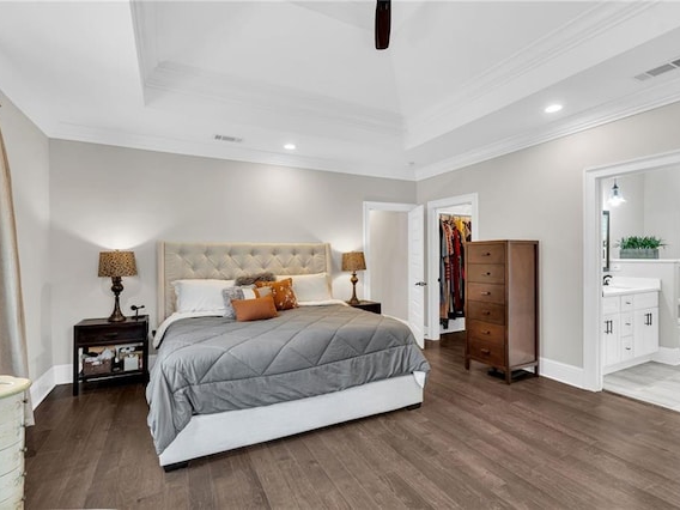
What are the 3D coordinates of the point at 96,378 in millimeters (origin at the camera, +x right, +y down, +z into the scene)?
(-2395, 1219, 3680)

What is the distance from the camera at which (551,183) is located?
3761 mm

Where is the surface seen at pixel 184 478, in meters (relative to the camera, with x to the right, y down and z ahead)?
(-0.91, 1.32, 2.19)

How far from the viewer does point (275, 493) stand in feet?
6.67

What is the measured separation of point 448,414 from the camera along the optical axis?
2.98 m

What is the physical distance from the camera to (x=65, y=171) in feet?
12.3

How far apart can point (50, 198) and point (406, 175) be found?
4.35m

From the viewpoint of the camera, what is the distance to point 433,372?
4.02 metres

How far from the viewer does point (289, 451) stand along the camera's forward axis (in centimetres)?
248

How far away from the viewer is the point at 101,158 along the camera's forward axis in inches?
154

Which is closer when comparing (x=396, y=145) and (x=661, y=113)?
(x=661, y=113)

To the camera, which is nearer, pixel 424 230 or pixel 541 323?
pixel 541 323

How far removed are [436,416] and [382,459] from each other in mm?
791

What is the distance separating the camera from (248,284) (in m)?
4.10

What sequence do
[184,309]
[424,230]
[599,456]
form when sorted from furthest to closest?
[424,230] > [184,309] > [599,456]

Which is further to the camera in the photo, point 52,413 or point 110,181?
point 110,181

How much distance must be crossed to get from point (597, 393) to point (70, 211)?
5409mm

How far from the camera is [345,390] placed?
2.82 m

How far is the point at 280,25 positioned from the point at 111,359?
3.45 meters

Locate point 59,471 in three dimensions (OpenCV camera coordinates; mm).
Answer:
(-1687, 1299, 2253)

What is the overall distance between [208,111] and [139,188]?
1267 millimetres

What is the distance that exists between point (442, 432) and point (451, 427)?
0.38 ft

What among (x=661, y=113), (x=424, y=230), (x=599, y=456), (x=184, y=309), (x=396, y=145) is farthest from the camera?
(x=424, y=230)
